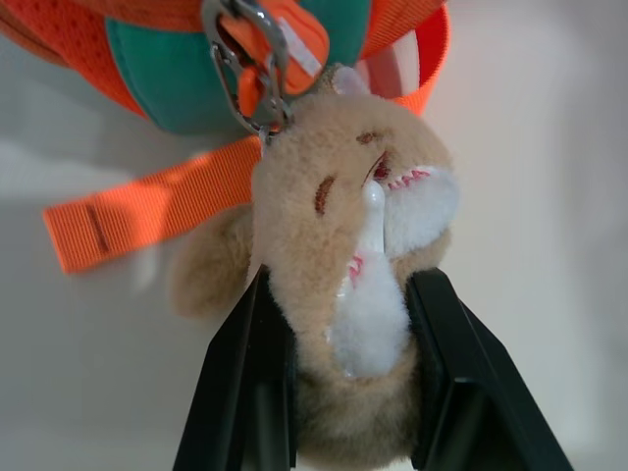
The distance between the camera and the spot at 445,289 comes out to 7 centimeters.
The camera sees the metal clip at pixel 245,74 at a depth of 7 centimeters.
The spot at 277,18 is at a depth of 7 centimeters.
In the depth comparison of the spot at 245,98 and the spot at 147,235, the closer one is the spot at 245,98.
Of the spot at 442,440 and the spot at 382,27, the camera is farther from the spot at 382,27.
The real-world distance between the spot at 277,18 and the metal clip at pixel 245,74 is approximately 1 centimeter.
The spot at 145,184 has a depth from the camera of 13 centimeters.
